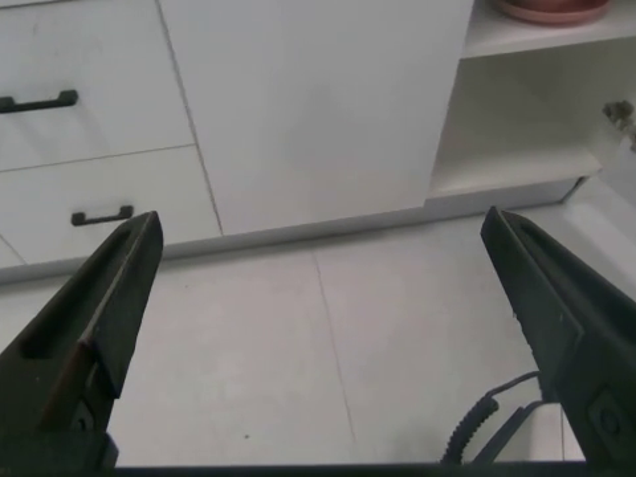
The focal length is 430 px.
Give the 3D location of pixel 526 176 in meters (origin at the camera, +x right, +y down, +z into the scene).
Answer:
(0.379, -0.112, 0.809)

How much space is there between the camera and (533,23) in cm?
63.0

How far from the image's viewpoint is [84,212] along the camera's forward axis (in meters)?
0.660

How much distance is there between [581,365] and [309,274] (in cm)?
74.3

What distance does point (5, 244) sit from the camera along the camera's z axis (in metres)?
0.692

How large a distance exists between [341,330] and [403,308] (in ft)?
0.399

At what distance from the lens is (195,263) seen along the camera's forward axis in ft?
2.766

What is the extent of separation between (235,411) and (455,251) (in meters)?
0.506

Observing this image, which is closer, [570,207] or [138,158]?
[138,158]

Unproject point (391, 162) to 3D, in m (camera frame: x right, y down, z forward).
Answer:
(0.115, -0.121, 0.694)

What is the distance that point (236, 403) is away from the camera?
2.211 feet

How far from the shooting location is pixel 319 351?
28.70 inches

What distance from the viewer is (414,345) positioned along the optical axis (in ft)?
2.423

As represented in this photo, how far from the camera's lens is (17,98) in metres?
0.504

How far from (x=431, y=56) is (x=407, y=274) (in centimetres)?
40.1

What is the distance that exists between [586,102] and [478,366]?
527mm

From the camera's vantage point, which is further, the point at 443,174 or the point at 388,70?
the point at 443,174

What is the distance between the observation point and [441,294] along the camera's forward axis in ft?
2.625

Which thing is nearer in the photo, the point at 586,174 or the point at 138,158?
the point at 138,158

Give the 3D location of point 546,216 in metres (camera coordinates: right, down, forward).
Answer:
(0.460, -0.044, 0.897)

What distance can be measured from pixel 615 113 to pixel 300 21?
597 mm
